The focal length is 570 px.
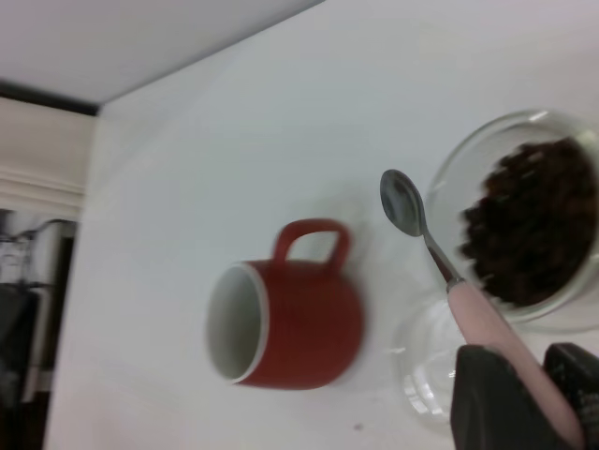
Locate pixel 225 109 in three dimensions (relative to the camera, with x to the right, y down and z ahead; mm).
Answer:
(-73, -127, 600)

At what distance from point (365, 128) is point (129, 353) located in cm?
43.7

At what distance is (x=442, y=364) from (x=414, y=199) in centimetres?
17.1

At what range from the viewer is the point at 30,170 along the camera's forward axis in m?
0.86

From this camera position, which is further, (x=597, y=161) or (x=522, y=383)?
(x=597, y=161)

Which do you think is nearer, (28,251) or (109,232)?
(109,232)

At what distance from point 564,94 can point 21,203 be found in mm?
791

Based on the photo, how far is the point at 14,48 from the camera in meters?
0.72

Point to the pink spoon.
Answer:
(440, 266)

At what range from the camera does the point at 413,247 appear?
1.236 ft

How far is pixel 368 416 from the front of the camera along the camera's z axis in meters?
0.39

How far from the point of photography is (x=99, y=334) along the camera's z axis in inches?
30.81

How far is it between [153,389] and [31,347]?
0.75m

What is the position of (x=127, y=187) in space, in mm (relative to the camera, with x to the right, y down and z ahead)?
(-227, -57, 779)

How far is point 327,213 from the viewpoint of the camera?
44.9cm

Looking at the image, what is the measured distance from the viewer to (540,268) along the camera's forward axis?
0.25m

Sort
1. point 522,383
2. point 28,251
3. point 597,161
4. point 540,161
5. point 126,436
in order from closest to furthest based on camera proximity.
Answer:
point 522,383
point 597,161
point 540,161
point 126,436
point 28,251

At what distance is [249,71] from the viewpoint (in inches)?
22.50
